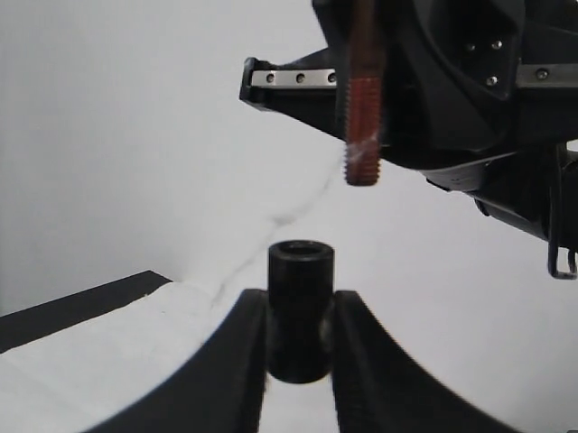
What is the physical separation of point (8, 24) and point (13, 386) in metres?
0.74

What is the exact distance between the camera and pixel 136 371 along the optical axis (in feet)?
1.97

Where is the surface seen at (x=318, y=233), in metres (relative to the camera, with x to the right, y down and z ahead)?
(0.047, 0.060, 0.731)

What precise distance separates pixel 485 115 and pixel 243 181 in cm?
64.1

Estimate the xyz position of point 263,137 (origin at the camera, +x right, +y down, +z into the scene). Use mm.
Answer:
(-43, -97, 728)

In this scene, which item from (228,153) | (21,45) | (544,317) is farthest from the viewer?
(21,45)

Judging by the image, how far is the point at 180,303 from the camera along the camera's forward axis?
0.80 meters

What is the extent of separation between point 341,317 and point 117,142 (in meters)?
0.84

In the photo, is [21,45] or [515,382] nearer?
[515,382]

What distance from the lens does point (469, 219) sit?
0.64 m

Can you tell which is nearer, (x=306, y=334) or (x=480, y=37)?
(x=306, y=334)

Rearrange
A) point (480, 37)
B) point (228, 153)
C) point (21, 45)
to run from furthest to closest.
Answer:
point (21, 45) → point (228, 153) → point (480, 37)

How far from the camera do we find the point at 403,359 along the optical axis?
0.271 ft

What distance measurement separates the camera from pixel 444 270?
2.189 ft

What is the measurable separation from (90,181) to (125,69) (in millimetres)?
240

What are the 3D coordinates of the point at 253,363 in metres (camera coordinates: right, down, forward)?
(-0.007, 0.034, 0.091)

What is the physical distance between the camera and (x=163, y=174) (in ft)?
2.71

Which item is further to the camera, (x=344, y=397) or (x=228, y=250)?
(x=228, y=250)

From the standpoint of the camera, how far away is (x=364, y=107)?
116 millimetres

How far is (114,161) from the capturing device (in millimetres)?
867

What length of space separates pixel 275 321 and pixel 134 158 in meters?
0.80

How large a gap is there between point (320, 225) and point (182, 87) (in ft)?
1.10

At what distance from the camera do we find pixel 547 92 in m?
0.15
